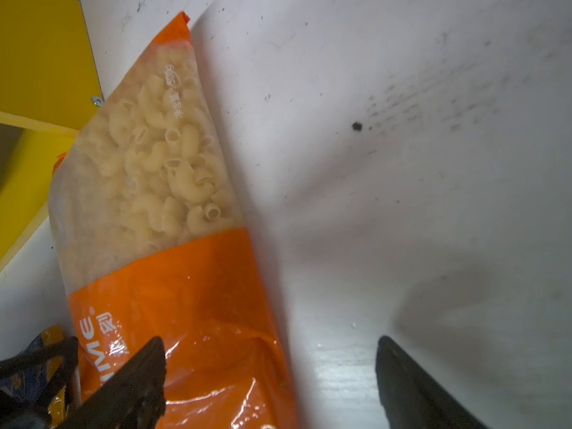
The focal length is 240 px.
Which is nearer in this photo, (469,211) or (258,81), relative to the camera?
(469,211)

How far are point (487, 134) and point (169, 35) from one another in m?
0.162

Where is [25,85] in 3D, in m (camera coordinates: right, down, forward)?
(-0.190, -0.088, 0.162)

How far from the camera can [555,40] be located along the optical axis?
0.086m

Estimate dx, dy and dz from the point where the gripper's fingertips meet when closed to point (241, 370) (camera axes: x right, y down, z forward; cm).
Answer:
(-1.5, 1.8, 1.6)

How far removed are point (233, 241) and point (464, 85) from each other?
0.114 meters

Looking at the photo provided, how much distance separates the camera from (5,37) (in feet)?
0.532

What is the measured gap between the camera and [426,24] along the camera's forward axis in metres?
0.102

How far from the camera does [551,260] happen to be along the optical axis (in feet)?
0.283

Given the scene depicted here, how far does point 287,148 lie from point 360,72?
46 mm

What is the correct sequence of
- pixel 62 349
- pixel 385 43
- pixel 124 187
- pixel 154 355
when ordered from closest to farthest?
pixel 154 355
pixel 385 43
pixel 124 187
pixel 62 349

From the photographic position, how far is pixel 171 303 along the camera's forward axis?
0.382 feet

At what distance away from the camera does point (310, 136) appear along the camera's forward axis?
0.406 ft

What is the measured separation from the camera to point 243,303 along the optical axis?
0.383 feet

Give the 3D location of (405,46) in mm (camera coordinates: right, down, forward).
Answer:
(50, -67, 105)

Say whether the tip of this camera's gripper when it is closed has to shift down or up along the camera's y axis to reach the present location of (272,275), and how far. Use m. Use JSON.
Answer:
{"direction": "up", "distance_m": 0.018}

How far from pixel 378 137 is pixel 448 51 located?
3.8cm

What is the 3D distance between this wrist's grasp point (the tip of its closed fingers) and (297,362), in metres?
0.039

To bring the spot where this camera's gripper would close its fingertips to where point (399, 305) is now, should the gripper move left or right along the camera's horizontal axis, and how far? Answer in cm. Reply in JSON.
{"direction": "right", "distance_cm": 5.3}

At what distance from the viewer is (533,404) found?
3.46 inches

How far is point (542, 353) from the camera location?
0.285ft

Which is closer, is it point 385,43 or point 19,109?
point 385,43

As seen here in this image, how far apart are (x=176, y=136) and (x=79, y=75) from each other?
0.558ft

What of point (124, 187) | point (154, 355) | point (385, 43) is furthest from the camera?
point (124, 187)

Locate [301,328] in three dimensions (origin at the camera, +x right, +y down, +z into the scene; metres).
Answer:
(0.008, 0.055, 0.125)

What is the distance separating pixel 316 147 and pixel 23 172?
1.275ft
